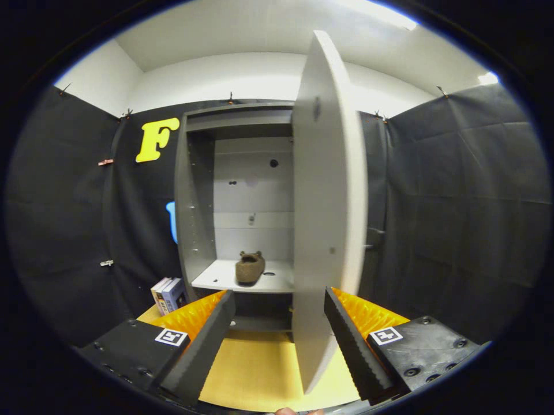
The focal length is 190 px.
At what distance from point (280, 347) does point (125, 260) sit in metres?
1.05

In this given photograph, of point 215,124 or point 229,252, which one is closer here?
point 215,124

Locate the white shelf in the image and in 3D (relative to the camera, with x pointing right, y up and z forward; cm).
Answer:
[221,275], at (-18.8, -26.3, 58.2)

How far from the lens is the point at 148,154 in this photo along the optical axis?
3.065 ft

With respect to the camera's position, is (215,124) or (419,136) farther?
(419,136)

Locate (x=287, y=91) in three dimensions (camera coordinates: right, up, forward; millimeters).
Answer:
(59, 863, 1002)

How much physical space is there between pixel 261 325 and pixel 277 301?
0.18m

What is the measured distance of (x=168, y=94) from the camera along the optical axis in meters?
0.95

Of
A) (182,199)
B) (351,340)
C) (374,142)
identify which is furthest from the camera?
(374,142)

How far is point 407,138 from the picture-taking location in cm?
93.5

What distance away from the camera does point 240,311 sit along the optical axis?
2.005 ft

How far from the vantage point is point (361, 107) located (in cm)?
107.4

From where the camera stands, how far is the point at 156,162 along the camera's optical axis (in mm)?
941

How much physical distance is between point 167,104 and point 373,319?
4.908 feet

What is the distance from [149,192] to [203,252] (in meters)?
0.64

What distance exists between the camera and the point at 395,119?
1.00 meters

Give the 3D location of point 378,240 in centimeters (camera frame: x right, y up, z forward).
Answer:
(65.6, -24.1, 108.6)

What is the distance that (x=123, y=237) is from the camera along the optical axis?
0.87m
